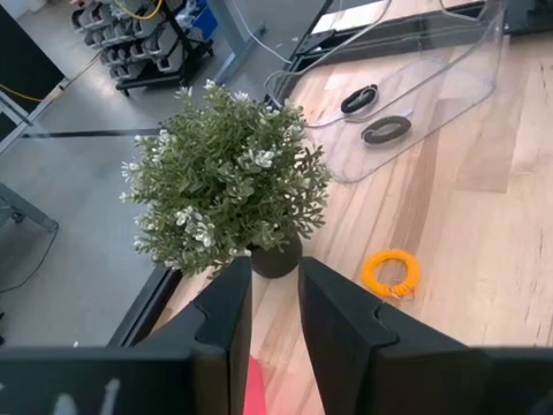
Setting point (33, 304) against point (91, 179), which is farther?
point (91, 179)

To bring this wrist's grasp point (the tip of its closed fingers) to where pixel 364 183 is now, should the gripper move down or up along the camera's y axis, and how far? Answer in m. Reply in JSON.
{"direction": "up", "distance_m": 0.049}

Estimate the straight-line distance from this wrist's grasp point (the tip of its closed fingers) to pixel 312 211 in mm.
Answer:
226

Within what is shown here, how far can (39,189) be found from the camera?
3.036m

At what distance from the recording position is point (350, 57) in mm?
667

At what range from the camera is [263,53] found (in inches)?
115.46

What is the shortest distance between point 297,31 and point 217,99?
2902 millimetres

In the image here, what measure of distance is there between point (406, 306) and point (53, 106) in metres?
5.200

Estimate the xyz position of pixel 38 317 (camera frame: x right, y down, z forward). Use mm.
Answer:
(-1333, 618, 1960)

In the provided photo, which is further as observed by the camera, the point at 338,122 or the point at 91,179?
the point at 91,179

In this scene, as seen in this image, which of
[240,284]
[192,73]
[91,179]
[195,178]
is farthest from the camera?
[192,73]

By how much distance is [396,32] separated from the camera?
0.639 metres

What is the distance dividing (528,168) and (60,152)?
3.799 metres

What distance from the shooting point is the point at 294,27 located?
2.991 meters

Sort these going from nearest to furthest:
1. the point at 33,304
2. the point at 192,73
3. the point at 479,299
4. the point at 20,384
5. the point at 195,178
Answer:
1. the point at 20,384
2. the point at 195,178
3. the point at 479,299
4. the point at 33,304
5. the point at 192,73

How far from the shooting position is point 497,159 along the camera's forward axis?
0.427 metres

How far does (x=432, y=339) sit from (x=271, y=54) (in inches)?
119.74

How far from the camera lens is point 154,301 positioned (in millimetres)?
471

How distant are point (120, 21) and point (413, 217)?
3178 mm

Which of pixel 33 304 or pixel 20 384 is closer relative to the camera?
pixel 20 384

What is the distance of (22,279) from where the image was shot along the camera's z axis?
2.264m

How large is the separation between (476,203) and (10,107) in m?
5.321

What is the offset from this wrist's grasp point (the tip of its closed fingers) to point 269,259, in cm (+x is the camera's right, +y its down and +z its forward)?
(-0.9, 3.6, 29.1)

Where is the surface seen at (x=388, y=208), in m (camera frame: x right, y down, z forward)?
(0.127, 0.001, 0.441)

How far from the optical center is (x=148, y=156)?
31.8 centimetres

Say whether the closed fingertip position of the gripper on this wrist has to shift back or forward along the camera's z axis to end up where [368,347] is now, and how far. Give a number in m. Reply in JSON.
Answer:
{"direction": "back", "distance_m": 0.048}

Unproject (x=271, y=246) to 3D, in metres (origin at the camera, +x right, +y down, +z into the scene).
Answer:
(-0.005, 0.032, 0.308)
